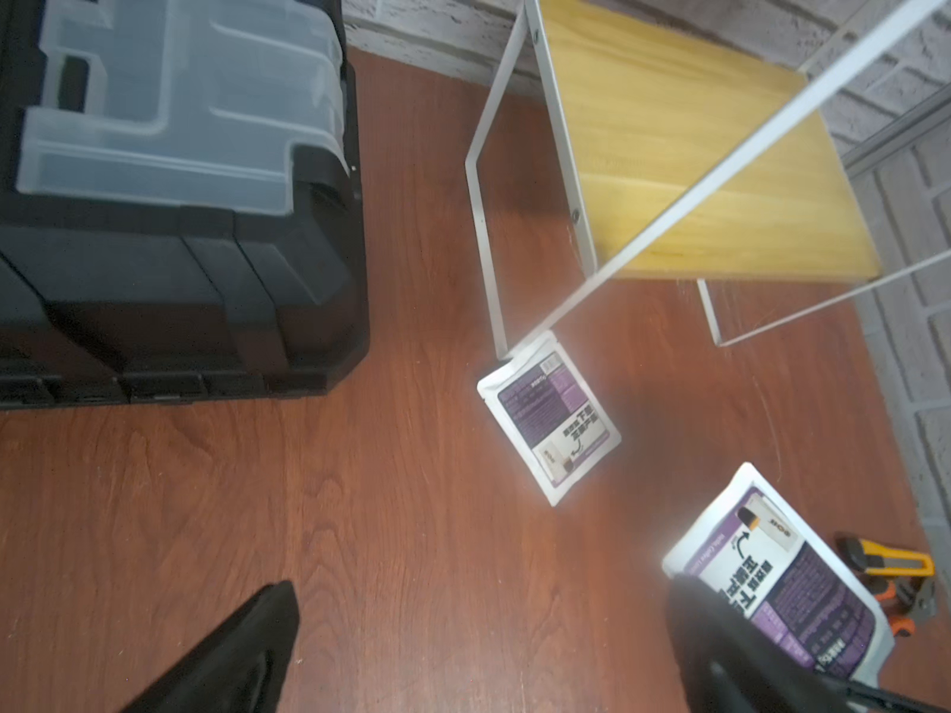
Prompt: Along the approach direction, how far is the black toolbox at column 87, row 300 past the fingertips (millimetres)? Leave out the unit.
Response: 70

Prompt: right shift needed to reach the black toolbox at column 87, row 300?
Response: no

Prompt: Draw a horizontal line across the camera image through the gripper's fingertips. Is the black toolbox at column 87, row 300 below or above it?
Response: above

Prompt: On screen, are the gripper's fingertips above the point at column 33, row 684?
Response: yes

